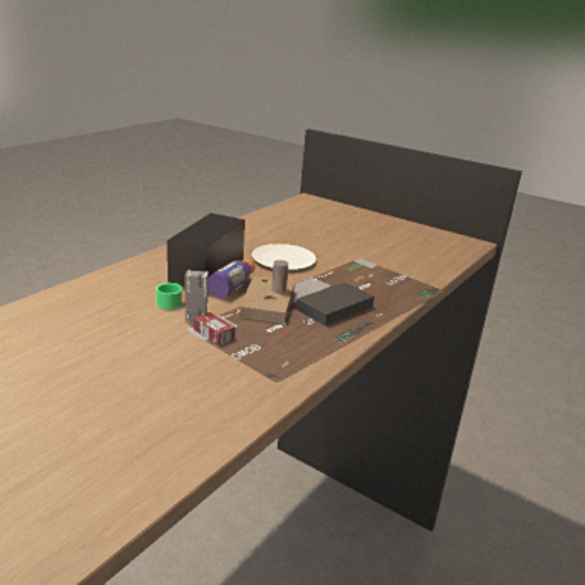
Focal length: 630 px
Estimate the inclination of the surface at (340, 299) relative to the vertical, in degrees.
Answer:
89
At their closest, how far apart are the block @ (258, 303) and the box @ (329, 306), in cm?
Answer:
1.2
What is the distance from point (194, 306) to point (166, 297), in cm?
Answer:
6.6
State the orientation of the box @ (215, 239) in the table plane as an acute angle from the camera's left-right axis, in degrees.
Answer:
70
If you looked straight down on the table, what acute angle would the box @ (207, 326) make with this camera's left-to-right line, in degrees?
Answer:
43
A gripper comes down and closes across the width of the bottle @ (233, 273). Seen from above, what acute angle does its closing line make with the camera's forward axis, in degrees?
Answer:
64
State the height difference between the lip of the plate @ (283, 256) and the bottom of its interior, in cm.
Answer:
0.7
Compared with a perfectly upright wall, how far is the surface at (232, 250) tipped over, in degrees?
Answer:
0
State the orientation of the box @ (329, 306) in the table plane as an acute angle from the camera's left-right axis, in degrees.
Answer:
43
